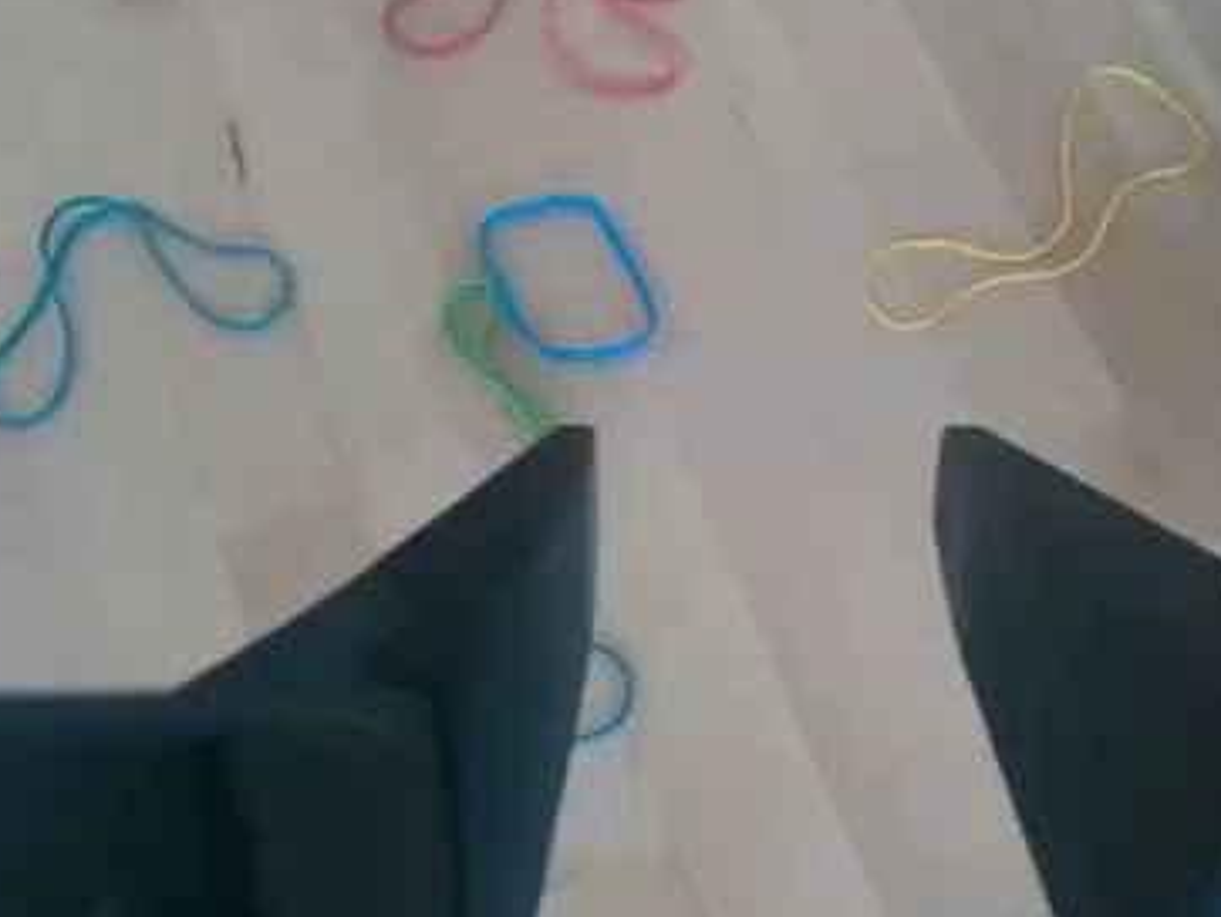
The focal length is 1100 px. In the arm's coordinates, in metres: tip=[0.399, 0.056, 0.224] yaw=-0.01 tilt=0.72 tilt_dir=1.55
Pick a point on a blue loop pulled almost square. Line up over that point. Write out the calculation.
Blue loop pulled almost square: at (568, 203)
Spot straight below the gripper: (668, 649)
Error right in the image ≈ -0.033 m
Error up in the image ≈ 0.144 m
Image right, in the arm's axes = (cos(yaw), sin(yaw)) = (cos(-0.01), sin(-0.01)) = (1.000, -0.010)
Image up, in the arm's axes = (-sin(yaw), cos(yaw)) = (0.010, 1.000)
Move = error right × image right + error up × image up = -0.033 × (1.000, -0.010) + 0.144 × (0.010, 1.000) = (-0.032, 0.144) m
Target = tip + move = (0.399, 0.056) + (-0.032, 0.144) = (0.367, 0.200) m
Distance to move = √((-0.032)² + 0.144²) = 0.148 m
Lined up before the move (within 0.02 m)? 0.148 ≥ 0.02, so no
